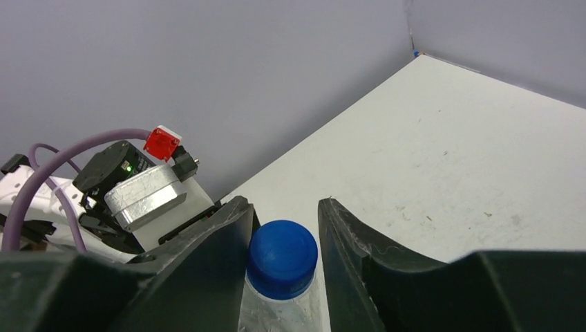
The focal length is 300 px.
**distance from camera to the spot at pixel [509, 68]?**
around 643 mm

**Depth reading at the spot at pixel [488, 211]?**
around 503 mm

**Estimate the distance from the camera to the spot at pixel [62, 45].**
around 528 mm

